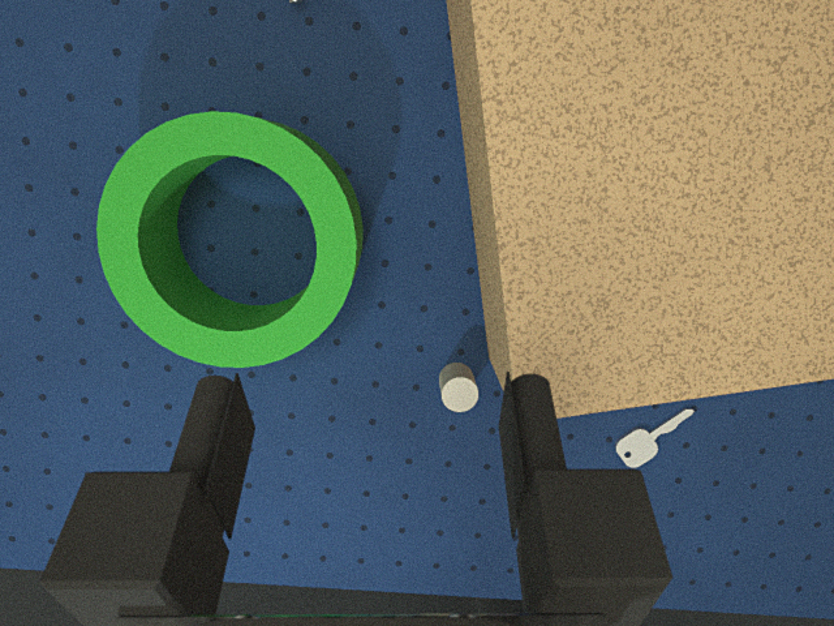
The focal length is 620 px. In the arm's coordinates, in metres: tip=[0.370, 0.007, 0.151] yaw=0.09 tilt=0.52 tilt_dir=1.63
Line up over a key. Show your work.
Key: pixel (644, 440)
Spot straight below the gripper: (388, 267)
Error right in the image ≈ 0.140 m
Error up in the image ≈ -0.098 m
Image right, in the arm's axes = (cos(yaw), sin(yaw)) = (cos(0.09), sin(0.09)) = (0.996, 0.090)
Image up, in the arm's axes = (-sin(yaw), cos(yaw)) = (-0.090, 0.996)
Move = error right · image right + error up · image up = 0.140 · (0.996, 0.090) + (-0.098) · (-0.090, 0.996) = (0.148, -0.085) m
Target = tip + move = (0.370, 0.007) + (0.148, -0.085) = (0.518, -0.078) m
Distance to move = √(0.148² + (-0.085)²) = 0.171 m
Lined up to begin with (within 0.02 m)? 0.171 ≥ 0.02, so no
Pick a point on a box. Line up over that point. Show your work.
Box: pixel (650, 193)
Spot straight below the gripper: (388, 267)
Error right in the image ≈ 0.098 m
Error up in the image ≈ 0.042 m
Image right, in the arm's axes = (cos(yaw), sin(yaw)) = (cos(0.09), sin(0.09)) = (0.996, 0.090)
Image up, in the arm's axes = (-sin(yaw), cos(yaw)) = (-0.090, 0.996)
Move = error right · image right + error up · image up = 0.098 · (0.996, 0.090) + 0.042 · (-0.090, 0.996) = (0.094, 0.051) m
Target = tip + move = (0.370, 0.007) + (0.094, 0.051) = (0.464, 0.058) m
Distance to move = √(0.094² + 0.051²) = 0.107 m
Lined up to begin with (within 0.02 m)? 0.107 ≥ 0.02, so no
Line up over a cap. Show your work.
Cap: pixel (458, 387)
Spot straight below the gripper: (388, 267)
Error right in the image ≈ 0.034 m
Error up in the image ≈ -0.057 m
Image right, in the arm's axes = (cos(yaw), sin(yaw)) = (cos(0.09), sin(0.09)) = (0.996, 0.090)
Image up, in the arm's axes = (-sin(yaw), cos(yaw)) = (-0.090, 0.996)
Move = error right · image right + error up · image up = 0.034 · (0.996, 0.090) + (-0.057) · (-0.090, 0.996) = (0.039, -0.054) m
Target = tip + move = (0.370, 0.007) + (0.039, -0.054) = (0.409, -0.047) m
Distance to move = √(0.039² + (-0.054)²) = 0.067 m
Lined up to begin with (within 0.02 m)? 0.067 ≥ 0.02, so no
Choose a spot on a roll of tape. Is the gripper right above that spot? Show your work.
Roll of tape: pixel (160, 261)
Spot straight below the gripper: (388, 267)
Error right in the image ≈ -0.105 m
Error up in the image ≈ 0.008 m
Image right, in the arm's axes = (cos(yaw), sin(yaw)) = (cos(0.09), sin(0.09)) = (0.996, 0.090)
Image up, in the arm's axes = (-sin(yaw), cos(yaw)) = (-0.090, 0.996)
Move = error right · image right + error up · image up = -0.105 · (0.996, 0.090) + 0.008 · (-0.090, 0.996) = (-0.105, -0.001) m
Target = tip + move = (0.370, 0.007) + (-0.105, -0.001) = (0.265, 0.006) m
Distance to move = √((-0.105)² + (-0.001)²) = 0.105 m
Lined up (within 0.02 m)? 0.105 ≥ 0.02, so no
